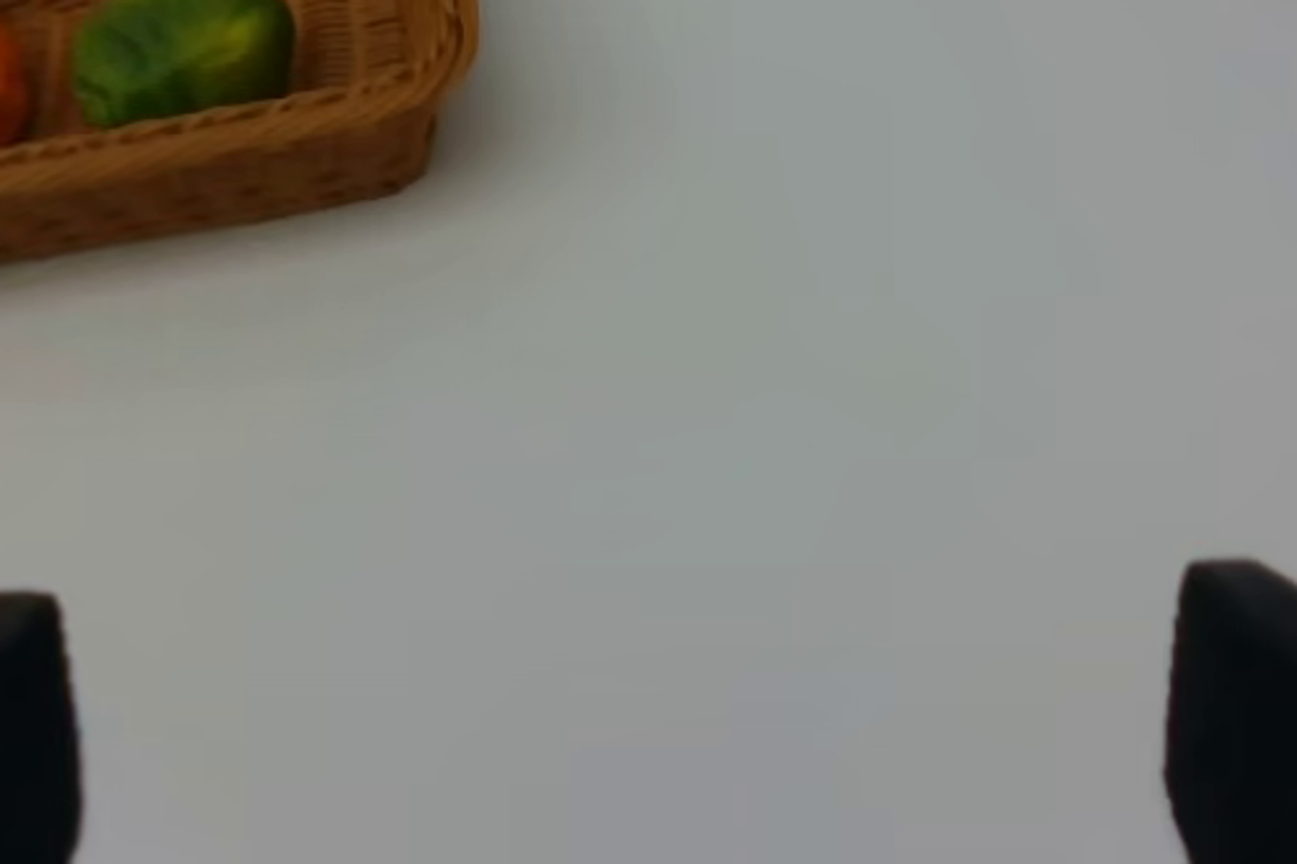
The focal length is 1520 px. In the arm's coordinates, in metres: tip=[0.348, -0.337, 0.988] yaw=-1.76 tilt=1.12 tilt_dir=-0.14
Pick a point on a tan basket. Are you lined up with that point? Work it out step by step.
Tan basket: at (143, 191)
Spot straight below the gripper: below the image
Error right in the image: about -0.171 m
Error up in the image: about 0.309 m
Image right, in the arm's axes = (cos(yaw), sin(yaw)) = (cos(-1.76), sin(-1.76)) = (-0.188, -0.982)
Image up, in the arm's axes = (-sin(yaw), cos(yaw)) = (0.982, -0.188)
Move = error right * image right + error up * image up = -0.171 * (-0.188, -0.982) + 0.309 * (0.982, -0.188) = (0.336, 0.110) m
Target = tip + move = (0.348, -0.337) + (0.336, 0.110) = (0.684, -0.227) m
Distance to move = sqrt(0.336^2 + 0.110^2) = 0.354 m
Lined up (within 0.02 m)? 0.354 >= 0.02, so no
